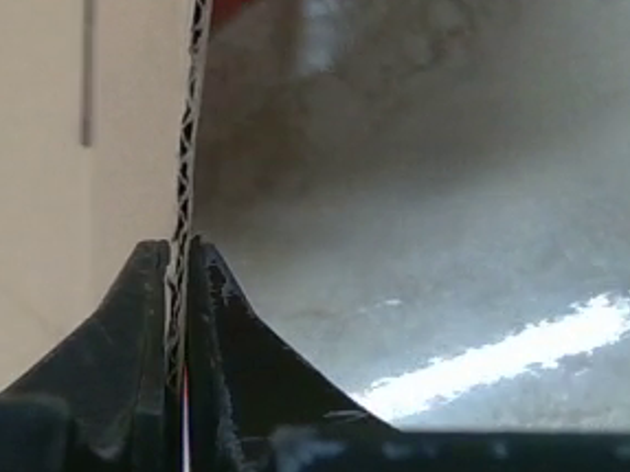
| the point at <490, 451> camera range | 3.5cm |
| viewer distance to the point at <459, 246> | 23.1cm |
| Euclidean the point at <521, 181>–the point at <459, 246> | 2.4cm |
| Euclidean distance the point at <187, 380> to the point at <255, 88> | 16.5cm |
